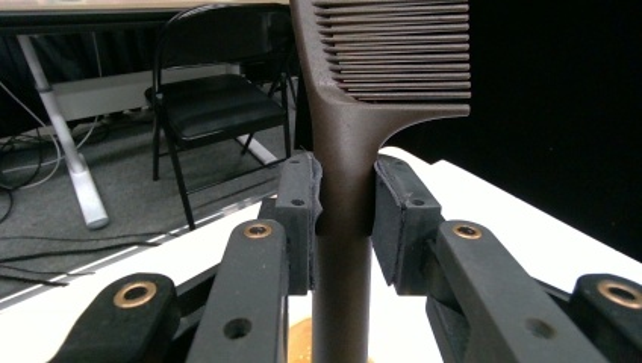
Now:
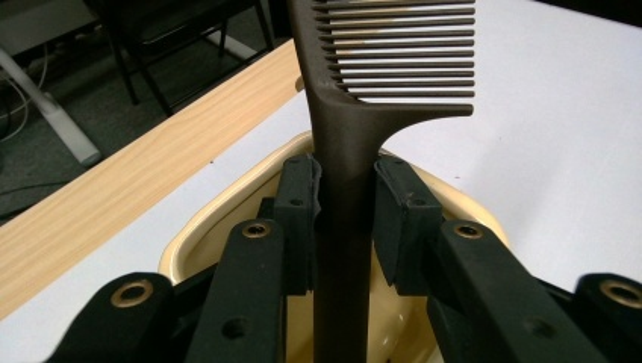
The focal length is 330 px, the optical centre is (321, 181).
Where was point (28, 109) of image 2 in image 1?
[58, 164]
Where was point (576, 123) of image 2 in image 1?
hidden
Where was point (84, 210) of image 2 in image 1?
hidden
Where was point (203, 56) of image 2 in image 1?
[227, 150]
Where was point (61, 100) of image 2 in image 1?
[90, 163]
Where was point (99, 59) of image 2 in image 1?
[136, 134]
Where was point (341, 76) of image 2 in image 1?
moved
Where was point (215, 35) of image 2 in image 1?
[243, 137]
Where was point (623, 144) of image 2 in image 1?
hidden
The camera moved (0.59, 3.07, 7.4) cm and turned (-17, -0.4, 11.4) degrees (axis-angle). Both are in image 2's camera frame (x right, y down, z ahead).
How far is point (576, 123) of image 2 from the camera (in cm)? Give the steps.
Same point in image 1: hidden, so can't triangulate
Depth by eye ≈ 26.5 cm
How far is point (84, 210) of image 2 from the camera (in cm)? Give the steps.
Same point in image 1: hidden, so can't triangulate
Depth by eye ≈ 26.6 cm
